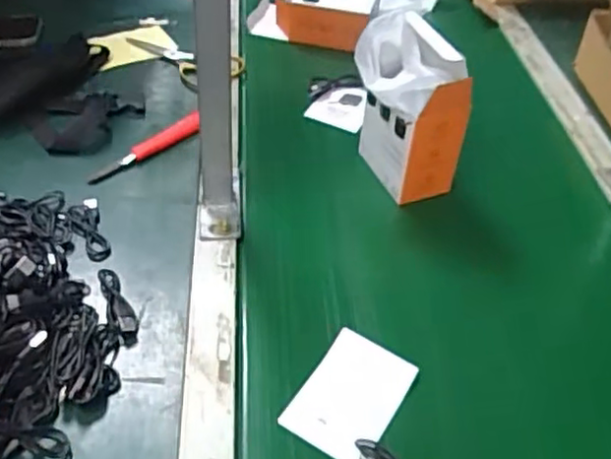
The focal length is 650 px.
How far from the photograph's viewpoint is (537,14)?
108.8 centimetres

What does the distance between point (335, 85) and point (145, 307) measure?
1.376 ft

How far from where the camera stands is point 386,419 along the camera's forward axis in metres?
0.508

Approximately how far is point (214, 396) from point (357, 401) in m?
0.111

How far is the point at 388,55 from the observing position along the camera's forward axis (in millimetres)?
675

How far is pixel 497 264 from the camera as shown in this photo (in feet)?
2.559

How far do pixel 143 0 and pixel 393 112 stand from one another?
2.248 feet

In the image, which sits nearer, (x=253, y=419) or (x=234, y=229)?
(x=253, y=419)

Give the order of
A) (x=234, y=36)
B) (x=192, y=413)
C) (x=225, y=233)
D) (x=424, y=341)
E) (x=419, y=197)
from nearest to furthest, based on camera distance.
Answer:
(x=192, y=413) < (x=225, y=233) < (x=419, y=197) < (x=424, y=341) < (x=234, y=36)

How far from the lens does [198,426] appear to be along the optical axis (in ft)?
1.593

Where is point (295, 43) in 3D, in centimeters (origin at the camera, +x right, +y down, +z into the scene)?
(-1.4, -27.0, 93.4)

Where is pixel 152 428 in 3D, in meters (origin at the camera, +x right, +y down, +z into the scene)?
(-0.113, 0.146, 0.485)

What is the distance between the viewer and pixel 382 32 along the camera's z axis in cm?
65.1

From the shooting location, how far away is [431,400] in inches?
30.18

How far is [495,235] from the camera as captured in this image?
2.607 ft

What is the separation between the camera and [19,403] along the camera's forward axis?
1.559 feet

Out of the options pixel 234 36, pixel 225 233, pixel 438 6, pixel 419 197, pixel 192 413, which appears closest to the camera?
pixel 192 413

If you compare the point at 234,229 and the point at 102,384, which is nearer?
the point at 102,384

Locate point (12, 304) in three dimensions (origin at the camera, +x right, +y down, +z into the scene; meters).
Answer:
(-0.221, 0.056, 0.490)

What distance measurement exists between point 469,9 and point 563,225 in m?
0.434

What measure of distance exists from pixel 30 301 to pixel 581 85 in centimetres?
79.0

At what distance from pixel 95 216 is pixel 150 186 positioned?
0.221 feet

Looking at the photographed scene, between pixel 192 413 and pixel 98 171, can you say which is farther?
pixel 98 171
